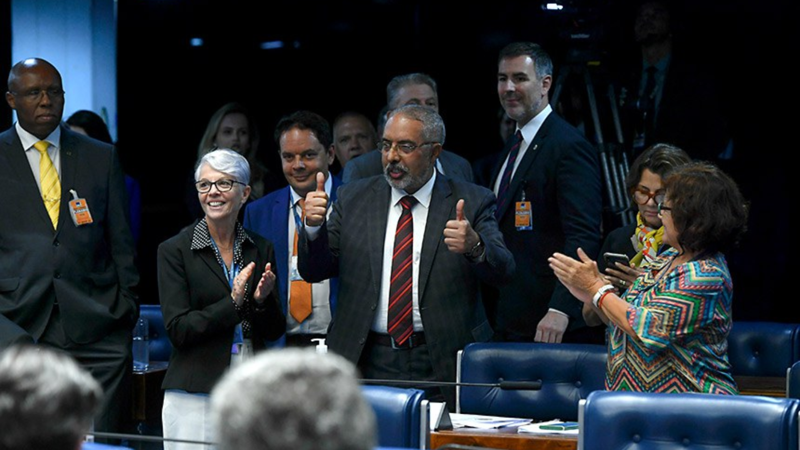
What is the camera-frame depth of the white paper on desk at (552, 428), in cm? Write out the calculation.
Edge pixels: (518, 427), (579, 428)
Real size parallel to the image plane ≈ 18.8 cm
Apparent size = √((579 − 518)² + (428 − 427)²) = 61 px
Focal length ≈ 2470 px
Distance from the camera = focal length × real size / apparent size = 2470 × 18.8 / 61 = 761.2 cm
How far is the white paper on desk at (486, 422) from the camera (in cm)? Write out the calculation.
Edge pixels: (450, 418), (531, 422)
Real size parallel to the image plane ≈ 26.1 cm
Apparent size = √((531 − 450)² + (422 − 418)²) = 81 px
Distance from the camera = focal length × real size / apparent size = 2470 × 26.1 / 81 = 795.9 cm
